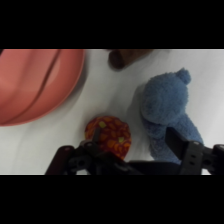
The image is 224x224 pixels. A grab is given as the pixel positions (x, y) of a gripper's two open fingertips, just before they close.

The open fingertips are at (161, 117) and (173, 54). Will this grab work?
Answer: No

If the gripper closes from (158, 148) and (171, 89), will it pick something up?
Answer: No

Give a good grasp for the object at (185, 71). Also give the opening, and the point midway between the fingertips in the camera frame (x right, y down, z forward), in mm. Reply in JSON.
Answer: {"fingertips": [[155, 126], [170, 64]], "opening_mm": 88, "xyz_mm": [71, -24, 170]}

